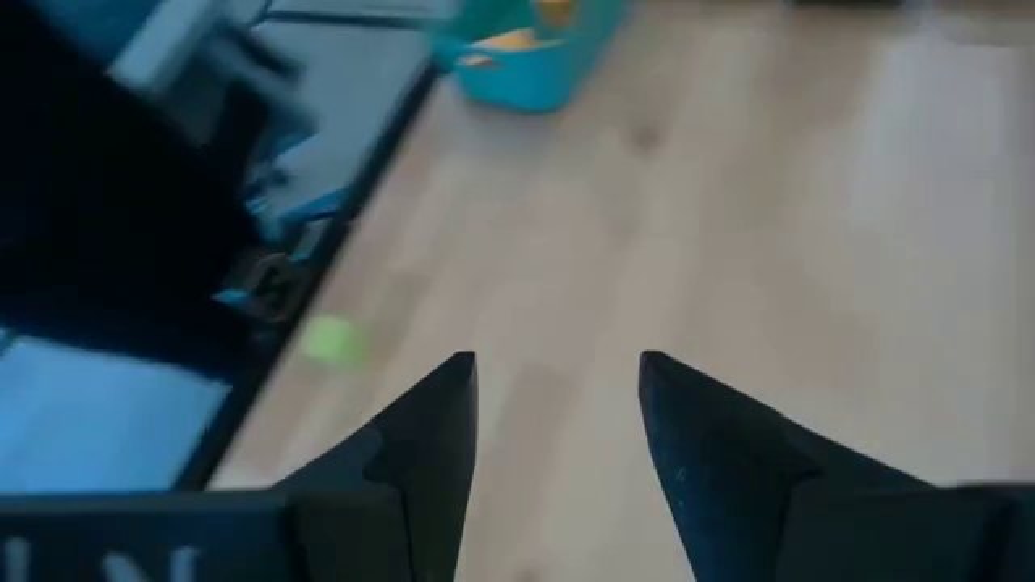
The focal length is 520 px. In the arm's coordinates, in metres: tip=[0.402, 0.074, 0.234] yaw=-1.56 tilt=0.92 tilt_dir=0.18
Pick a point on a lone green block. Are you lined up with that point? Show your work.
Lone green block: pixel (332, 338)
Spot straight below the gripper: (622, 521)
Error right in the picture ~ -0.194 m
Error up in the picture ~ 0.123 m
Picture right, in the arm's axes = (cos(yaw), sin(yaw)) = (cos(-1.56), sin(-1.56)) = (0.011, -1.000)
Picture up, in the arm's axes = (-sin(yaw), cos(yaw)) = (1.000, 0.011)
Move = error right * picture right + error up * picture up = -0.194 * (0.011, -1.000) + 0.123 * (1.000, 0.011) = (0.121, 0.195) m
Goal = tip + move = (0.402, 0.074) + (0.121, 0.195) = (0.523, 0.269) m
Distance to move = sqrt(0.121**2 + 0.195**2) = 0.229 m
Lined up (within 0.02 m)? 0.229 >= 0.02, so no
